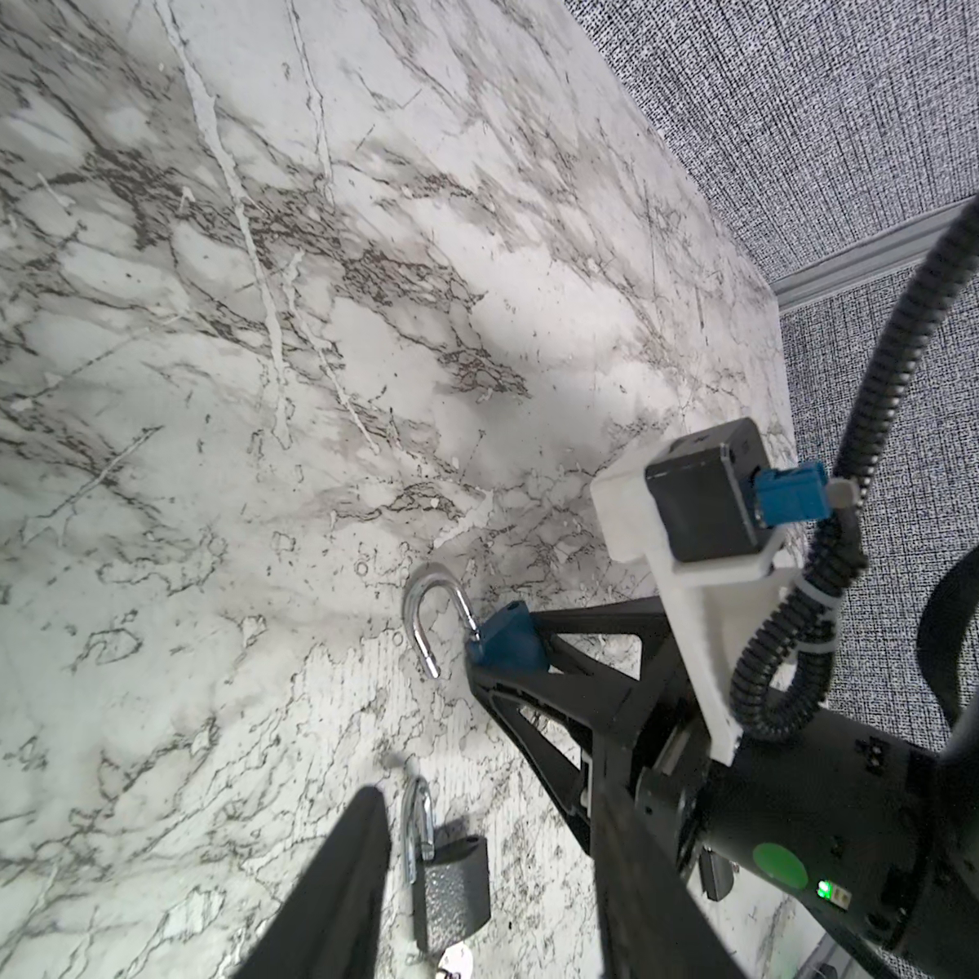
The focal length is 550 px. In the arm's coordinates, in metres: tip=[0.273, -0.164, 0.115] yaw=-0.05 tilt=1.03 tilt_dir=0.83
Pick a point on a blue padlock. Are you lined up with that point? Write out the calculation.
Blue padlock: at (507, 635)
Where the gripper would land if it went straight down: (217, 749)
Error right in the picture ≈ 0.116 m
Error up in the picture ≈ 0.034 m
Picture right, in the arm's axes = (cos(yaw), sin(yaw)) = (cos(-0.05), sin(-0.05)) = (0.999, -0.050)
Picture up, in the arm's axes = (-sin(yaw), cos(yaw)) = (0.050, 0.999)
Move = error right · picture right + error up · picture up = 0.116 · (0.999, -0.050) + 0.034 · (0.050, 0.999) = (0.118, 0.028) m
Target = tip + move = (0.273, -0.164) + (0.118, 0.028) = (0.391, -0.136) m
Distance to move = √(0.118² + 0.028²) = 0.121 m
Lined up (within 0.02 m)? 0.121 ≥ 0.02, so no
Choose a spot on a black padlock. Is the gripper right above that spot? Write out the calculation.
Black padlock: at (449, 886)
Where the gripper would land if it went straight down: (217, 749)
Error right in the picture ≈ 0.086 m
Error up in the picture ≈ -0.054 m
Picture right, in the arm's axes = (cos(yaw), sin(yaw)) = (cos(-0.05), sin(-0.05)) = (0.999, -0.050)
Picture up, in the arm's axes = (-sin(yaw), cos(yaw)) = (0.050, 0.999)
Move = error right · picture right + error up · picture up = 0.086 · (0.999, -0.050) + (-0.054) · (0.050, 0.999) = (0.083, -0.058) m
Target = tip + move = (0.273, -0.164) + (0.083, -0.058) = (0.356, -0.222) m
Distance to move = √(0.083² + (-0.058)²) = 0.101 m
Lined up (within 0.02 m)? 0.101 ≥ 0.02, so no
